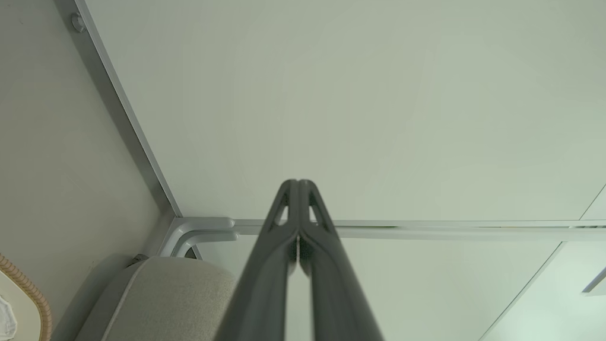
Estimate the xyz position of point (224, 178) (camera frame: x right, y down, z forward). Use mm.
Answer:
(-210, 22, 764)

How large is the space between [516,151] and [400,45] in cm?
38.4

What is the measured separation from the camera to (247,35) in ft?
1.90

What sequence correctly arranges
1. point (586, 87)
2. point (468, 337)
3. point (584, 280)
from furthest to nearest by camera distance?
point (468, 337) → point (584, 280) → point (586, 87)

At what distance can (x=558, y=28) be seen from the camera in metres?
0.55

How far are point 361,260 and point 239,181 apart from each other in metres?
0.45

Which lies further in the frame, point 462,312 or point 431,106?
point 462,312

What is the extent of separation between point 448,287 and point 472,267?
0.12 m

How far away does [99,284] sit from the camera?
2.036ft

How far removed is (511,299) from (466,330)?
0.750ft

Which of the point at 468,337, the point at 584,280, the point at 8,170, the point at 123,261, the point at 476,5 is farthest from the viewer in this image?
the point at 468,337

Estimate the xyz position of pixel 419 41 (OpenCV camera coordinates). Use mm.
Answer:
(222, -246, 574)

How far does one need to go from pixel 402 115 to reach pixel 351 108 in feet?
0.38

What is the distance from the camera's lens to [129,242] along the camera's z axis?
74.5 centimetres

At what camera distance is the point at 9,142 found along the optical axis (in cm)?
45.7

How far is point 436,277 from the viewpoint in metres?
0.93

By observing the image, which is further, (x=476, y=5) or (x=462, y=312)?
(x=462, y=312)

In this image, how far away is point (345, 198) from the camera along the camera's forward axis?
0.79 metres

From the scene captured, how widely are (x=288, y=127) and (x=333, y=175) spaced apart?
172 mm

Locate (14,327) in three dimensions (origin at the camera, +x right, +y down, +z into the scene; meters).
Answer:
(-0.388, 0.209, 0.333)

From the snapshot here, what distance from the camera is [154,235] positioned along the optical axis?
86.6 centimetres

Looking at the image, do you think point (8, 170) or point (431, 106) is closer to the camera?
point (8, 170)

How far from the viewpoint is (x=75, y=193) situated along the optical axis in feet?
1.92
